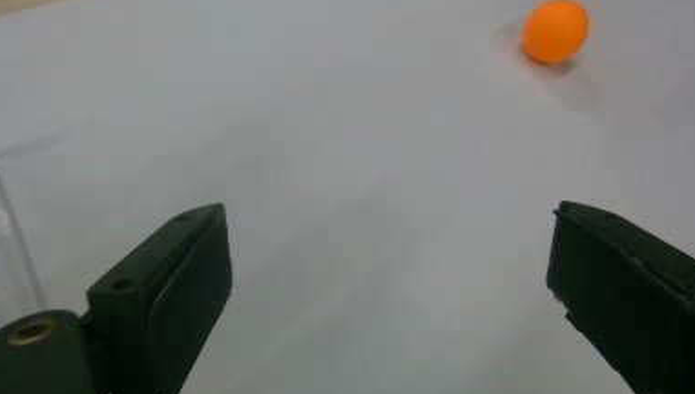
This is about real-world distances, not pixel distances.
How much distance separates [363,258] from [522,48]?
20.3cm

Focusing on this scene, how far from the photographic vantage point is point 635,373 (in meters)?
0.061

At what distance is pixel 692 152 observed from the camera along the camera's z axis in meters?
0.248

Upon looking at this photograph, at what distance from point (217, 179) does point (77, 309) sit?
0.271ft

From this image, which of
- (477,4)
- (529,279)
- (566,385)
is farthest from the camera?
(477,4)

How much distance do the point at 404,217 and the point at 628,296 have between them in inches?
5.58

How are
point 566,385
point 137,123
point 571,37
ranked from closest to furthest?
point 566,385
point 137,123
point 571,37

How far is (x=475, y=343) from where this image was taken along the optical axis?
0.174m

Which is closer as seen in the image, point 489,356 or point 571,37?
point 489,356

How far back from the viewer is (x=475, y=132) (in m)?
0.238

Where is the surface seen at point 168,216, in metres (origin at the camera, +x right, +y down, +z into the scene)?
(-0.086, 0.009, 0.191)

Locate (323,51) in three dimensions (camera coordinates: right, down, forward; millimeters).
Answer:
(-16, -95, 261)

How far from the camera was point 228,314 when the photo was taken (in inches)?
6.72

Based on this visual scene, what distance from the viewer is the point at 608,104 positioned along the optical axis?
26.2 centimetres

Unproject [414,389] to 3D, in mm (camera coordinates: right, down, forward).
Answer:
(28, 80, 163)

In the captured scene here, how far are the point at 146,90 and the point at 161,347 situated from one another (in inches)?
8.02

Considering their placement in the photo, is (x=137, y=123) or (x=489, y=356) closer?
(x=489, y=356)

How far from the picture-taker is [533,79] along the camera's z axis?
0.267 meters

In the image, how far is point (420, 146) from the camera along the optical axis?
22.8 cm

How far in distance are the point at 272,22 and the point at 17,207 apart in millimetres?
182

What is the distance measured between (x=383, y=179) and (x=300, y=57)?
0.104 meters

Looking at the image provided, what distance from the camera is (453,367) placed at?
16.9 centimetres
